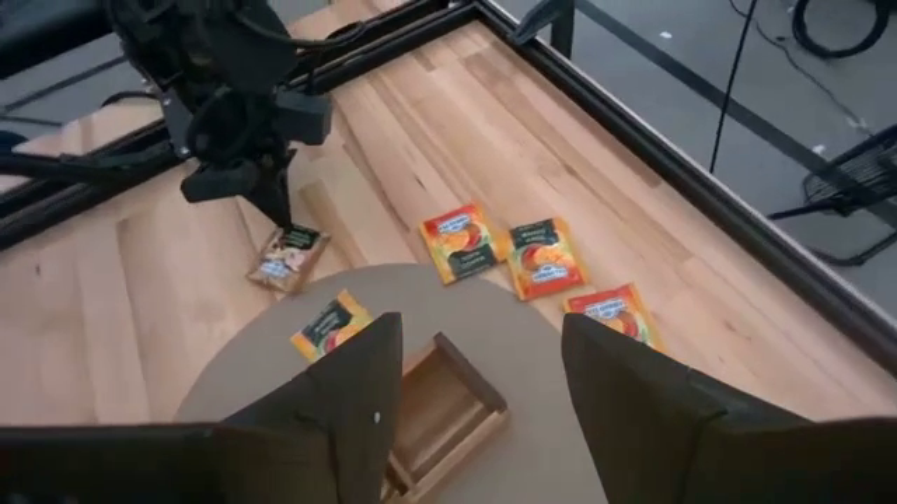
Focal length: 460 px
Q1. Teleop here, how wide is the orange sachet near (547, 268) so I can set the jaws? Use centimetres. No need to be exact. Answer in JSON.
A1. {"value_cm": 6}

